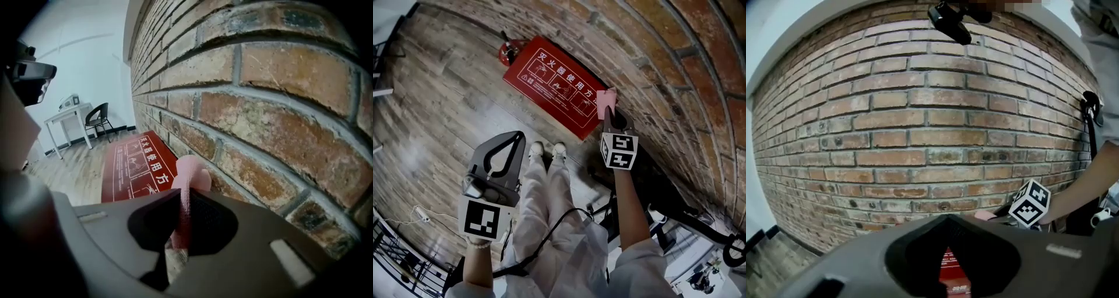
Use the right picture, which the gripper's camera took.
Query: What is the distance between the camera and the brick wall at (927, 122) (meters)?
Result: I'd estimate 0.327 m.
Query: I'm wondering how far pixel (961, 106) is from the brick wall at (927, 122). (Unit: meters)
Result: Around 0.112 m, point to point.
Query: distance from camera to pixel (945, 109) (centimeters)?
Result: 32.2 cm, roughly.
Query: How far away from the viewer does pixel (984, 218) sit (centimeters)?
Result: Somewhere near 29.1 cm.
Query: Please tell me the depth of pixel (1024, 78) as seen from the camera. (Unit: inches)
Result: Its depth is about 11.8 in.
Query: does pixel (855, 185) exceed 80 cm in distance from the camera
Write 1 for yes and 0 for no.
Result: 0
